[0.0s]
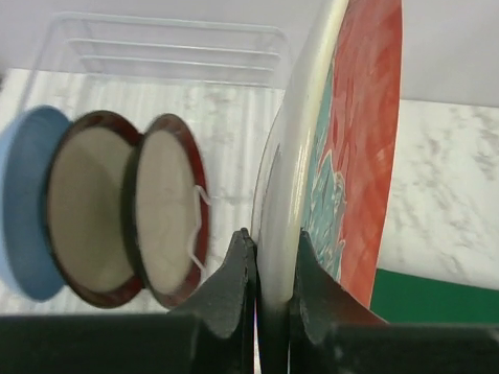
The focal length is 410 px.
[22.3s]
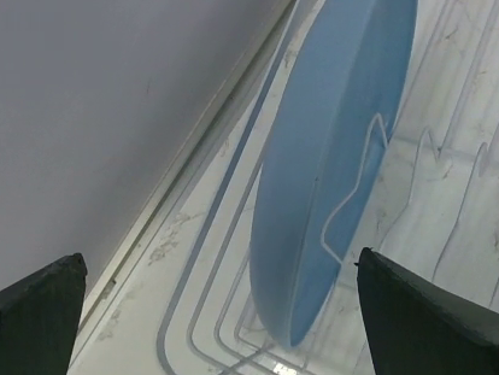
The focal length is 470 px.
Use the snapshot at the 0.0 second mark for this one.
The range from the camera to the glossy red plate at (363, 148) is 9.2 inches.
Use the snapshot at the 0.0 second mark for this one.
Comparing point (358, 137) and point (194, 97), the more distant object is point (194, 97).
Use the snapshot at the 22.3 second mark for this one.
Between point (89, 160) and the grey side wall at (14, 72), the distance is 3.9 inches.
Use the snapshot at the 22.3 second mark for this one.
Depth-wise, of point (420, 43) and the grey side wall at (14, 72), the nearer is the grey side wall at (14, 72).
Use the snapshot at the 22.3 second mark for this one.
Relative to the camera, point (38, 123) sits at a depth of 11.3 inches.
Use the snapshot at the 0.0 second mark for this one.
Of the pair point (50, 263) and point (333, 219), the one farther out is point (50, 263).
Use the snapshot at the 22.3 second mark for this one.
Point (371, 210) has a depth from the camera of 13.5 inches.
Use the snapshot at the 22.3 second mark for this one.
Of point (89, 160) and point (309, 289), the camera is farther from point (89, 160).
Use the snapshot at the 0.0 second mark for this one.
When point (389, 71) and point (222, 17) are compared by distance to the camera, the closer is point (389, 71).
